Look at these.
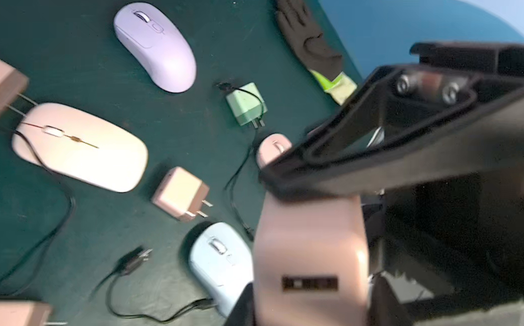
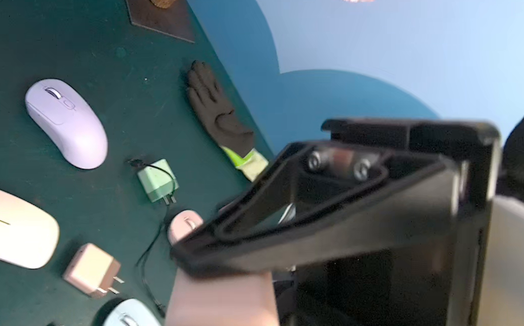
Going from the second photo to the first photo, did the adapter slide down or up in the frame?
Up
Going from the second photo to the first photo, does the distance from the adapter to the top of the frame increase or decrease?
Decrease
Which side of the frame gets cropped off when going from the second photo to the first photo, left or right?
Right
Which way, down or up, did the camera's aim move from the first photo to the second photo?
Up
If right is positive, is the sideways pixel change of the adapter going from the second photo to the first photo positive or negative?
Positive
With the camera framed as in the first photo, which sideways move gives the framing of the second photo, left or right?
Right
